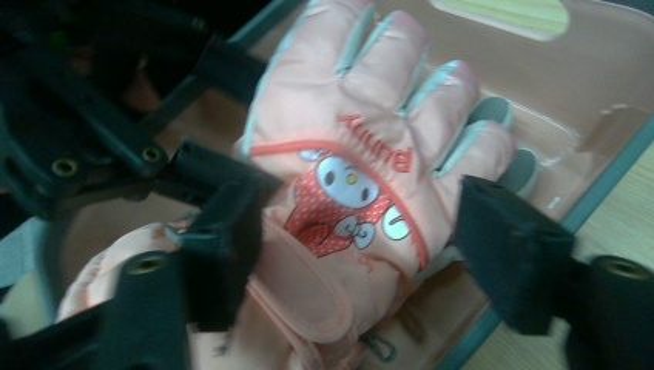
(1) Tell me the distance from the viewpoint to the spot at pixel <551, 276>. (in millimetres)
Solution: 63
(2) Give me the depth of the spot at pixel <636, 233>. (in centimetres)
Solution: 16.4
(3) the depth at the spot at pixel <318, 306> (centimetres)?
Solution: 9.4
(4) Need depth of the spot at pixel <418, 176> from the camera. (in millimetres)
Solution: 118
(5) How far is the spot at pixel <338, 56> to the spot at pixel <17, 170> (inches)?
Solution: 4.0
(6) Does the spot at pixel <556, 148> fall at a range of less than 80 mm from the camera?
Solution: no
